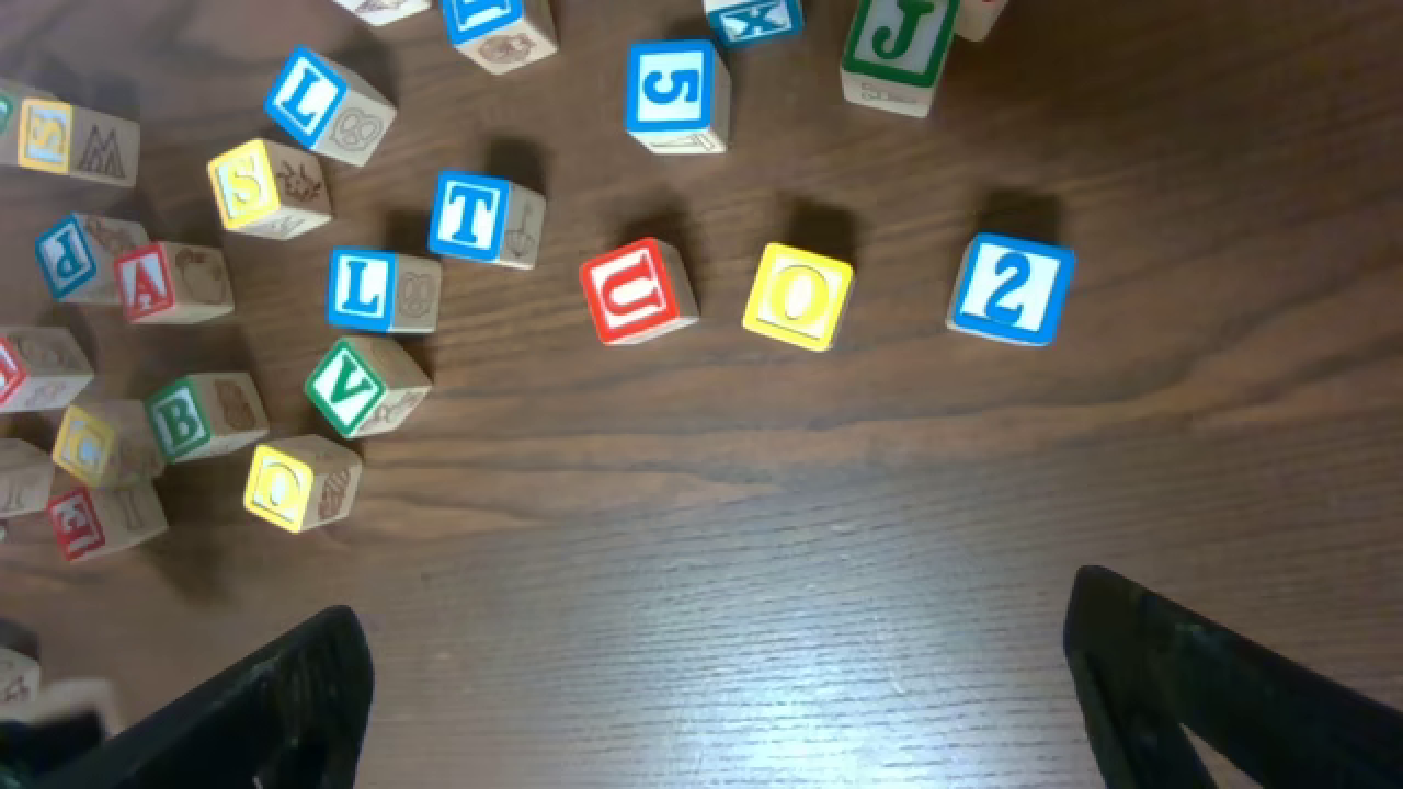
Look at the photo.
Prompt: Measured horizontally, which is nearer the left border of the photo: the yellow-topped cube at (x=303, y=472) or the yellow block at (x=801, y=288)?
Response: The yellow-topped cube.

Prompt: When swapping the yellow block at (x=801, y=288) and the yellow-topped cube at (x=303, y=472), which object travels toward the right of the frame: the yellow-topped cube at (x=303, y=472) or the yellow block at (x=801, y=288)?
Response: The yellow-topped cube.

